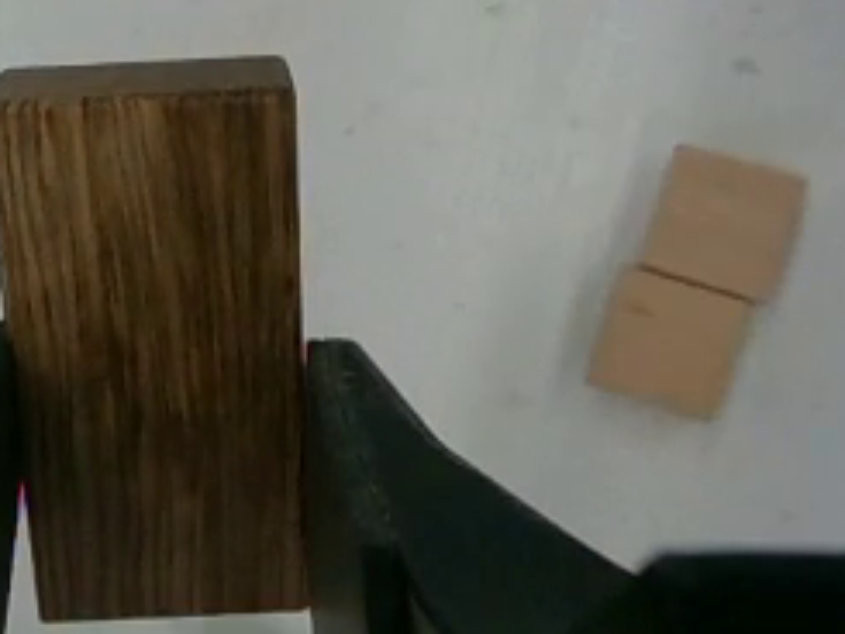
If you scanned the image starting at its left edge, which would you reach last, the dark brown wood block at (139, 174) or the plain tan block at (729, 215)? the plain tan block
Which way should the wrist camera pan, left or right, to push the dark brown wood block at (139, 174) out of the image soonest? right
